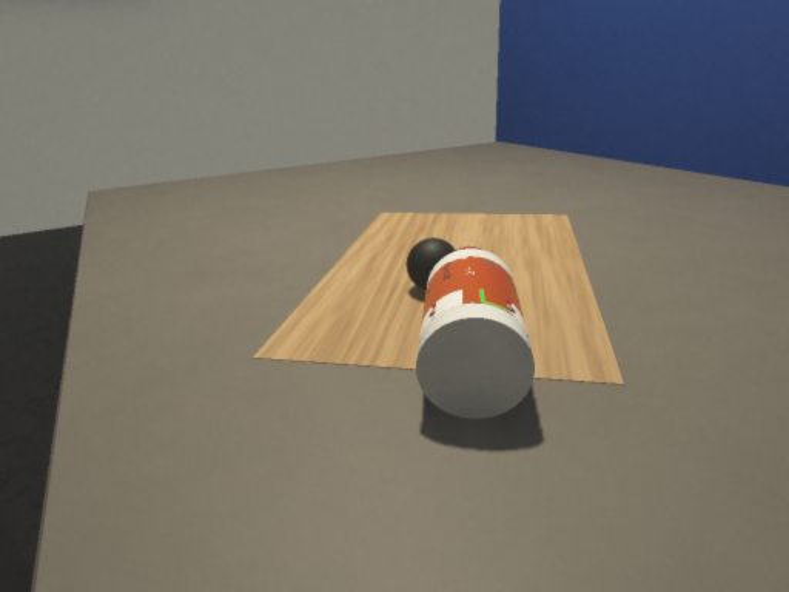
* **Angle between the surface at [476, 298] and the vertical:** 87°
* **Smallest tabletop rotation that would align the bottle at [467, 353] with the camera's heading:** 7°
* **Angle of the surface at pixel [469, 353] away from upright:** 0°
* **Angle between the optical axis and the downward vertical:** 67°
